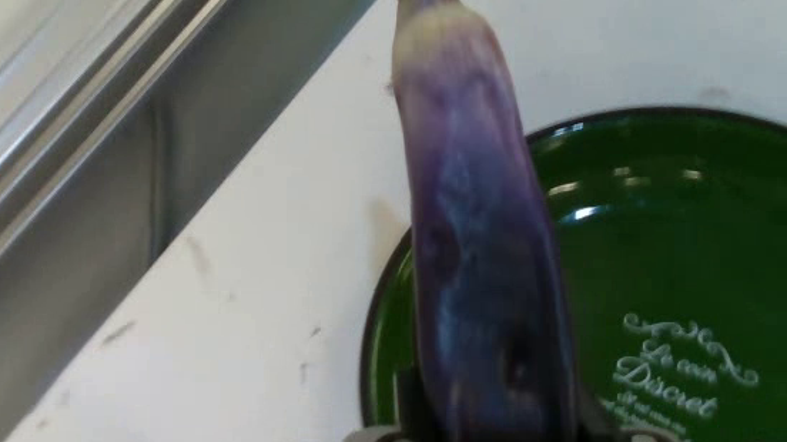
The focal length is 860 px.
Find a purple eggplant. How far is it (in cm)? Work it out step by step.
Location: (492, 318)
Endpoints: (413, 249), (552, 237)
Span in the image = √((552 − 413)² + (249 − 237)²) = 140 px
Physical span ≈ 2.5 cm
Depth = focal length × physical span ÷ span in the image = 860 × 2.5 ÷ 140 = 15.4 cm
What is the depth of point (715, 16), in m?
0.404
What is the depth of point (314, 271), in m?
0.405
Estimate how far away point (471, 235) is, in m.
0.155
